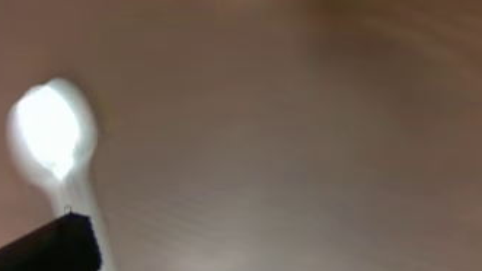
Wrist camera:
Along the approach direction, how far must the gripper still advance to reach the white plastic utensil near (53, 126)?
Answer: 213 mm
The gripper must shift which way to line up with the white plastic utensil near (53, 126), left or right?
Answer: Left
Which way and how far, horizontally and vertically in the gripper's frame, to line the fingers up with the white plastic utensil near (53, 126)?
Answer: 183 mm left; 108 mm down
